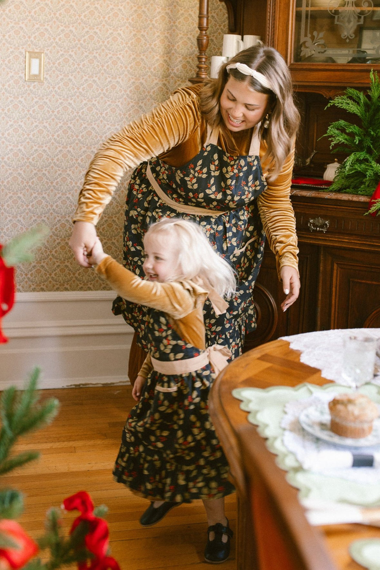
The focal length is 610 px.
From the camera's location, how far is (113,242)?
2881mm

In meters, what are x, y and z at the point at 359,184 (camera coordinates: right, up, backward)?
(0.65, 0.39, -2.34)

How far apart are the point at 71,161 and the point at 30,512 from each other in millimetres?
1536

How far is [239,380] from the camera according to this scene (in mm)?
1133

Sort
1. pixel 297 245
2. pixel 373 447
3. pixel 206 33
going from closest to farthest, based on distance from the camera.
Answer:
pixel 373 447 < pixel 297 245 < pixel 206 33

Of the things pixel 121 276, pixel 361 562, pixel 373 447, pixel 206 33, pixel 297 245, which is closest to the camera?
pixel 361 562

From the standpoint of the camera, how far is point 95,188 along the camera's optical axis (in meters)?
1.72

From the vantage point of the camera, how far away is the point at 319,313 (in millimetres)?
2434

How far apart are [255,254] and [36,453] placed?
5.16ft

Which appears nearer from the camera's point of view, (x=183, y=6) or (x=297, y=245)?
(x=297, y=245)

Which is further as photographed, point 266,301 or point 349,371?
point 266,301

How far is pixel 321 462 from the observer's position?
84 cm

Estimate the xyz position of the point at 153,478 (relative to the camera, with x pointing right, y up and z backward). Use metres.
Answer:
(-0.10, -0.54, -1.70)

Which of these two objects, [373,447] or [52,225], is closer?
[373,447]

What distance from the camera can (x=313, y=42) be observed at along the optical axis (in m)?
2.41

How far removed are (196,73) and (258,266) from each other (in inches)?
41.0

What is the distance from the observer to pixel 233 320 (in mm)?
2129

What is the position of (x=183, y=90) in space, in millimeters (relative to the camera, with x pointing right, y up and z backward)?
(-21, 620, -1928)

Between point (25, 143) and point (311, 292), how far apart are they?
4.61 feet

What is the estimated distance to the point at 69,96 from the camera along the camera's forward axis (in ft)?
8.84

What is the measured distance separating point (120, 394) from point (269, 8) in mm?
1787

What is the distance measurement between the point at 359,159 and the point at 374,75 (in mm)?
315

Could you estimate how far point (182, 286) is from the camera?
1.55 m
